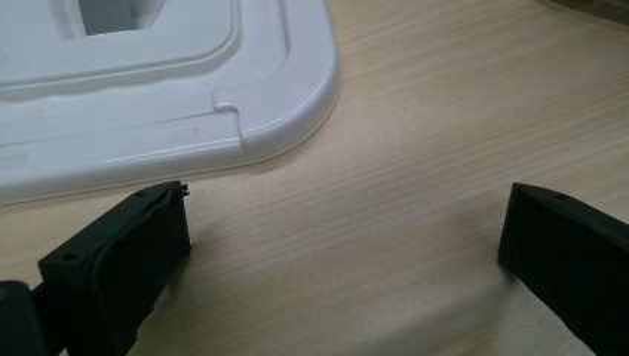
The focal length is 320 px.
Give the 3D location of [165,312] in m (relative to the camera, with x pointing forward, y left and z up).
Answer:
(0.093, 0.043, -0.039)

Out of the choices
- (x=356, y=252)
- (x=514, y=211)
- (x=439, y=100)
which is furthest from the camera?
(x=439, y=100)

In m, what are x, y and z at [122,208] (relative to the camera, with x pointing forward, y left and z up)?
(0.072, 0.044, -0.007)

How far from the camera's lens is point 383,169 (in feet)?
0.37

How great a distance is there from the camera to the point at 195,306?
0.308 feet

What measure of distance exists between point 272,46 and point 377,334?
0.11 metres

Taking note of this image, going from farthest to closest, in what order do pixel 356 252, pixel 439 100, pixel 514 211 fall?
pixel 439 100 → pixel 356 252 → pixel 514 211

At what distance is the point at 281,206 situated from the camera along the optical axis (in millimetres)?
107

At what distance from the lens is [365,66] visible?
0.13 metres

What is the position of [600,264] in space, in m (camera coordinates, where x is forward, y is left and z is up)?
(0.061, -0.054, -0.016)

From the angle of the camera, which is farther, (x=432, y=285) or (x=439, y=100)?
(x=439, y=100)

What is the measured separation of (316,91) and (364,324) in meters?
0.08

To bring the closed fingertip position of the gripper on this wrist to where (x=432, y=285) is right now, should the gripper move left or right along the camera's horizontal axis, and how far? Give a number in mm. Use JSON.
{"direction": "right", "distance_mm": 26}

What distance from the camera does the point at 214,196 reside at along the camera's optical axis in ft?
0.35

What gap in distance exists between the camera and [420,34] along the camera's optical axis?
13.9cm

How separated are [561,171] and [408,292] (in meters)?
0.07

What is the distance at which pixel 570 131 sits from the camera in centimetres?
11.9

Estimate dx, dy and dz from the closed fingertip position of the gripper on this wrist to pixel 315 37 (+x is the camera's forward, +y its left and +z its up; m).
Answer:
(0.008, 0.009, 0.061)

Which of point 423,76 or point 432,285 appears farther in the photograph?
point 423,76

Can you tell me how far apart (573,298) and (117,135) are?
132mm

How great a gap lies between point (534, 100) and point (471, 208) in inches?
2.21

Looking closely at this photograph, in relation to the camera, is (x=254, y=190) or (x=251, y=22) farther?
(x=251, y=22)

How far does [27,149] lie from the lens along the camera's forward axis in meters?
0.10

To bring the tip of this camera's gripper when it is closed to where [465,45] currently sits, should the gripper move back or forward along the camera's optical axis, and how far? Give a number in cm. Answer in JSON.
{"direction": "forward", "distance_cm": 2.3}

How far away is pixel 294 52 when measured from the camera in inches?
4.68

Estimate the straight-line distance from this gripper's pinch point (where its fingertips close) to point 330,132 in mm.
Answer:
25

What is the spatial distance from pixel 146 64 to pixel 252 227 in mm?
72
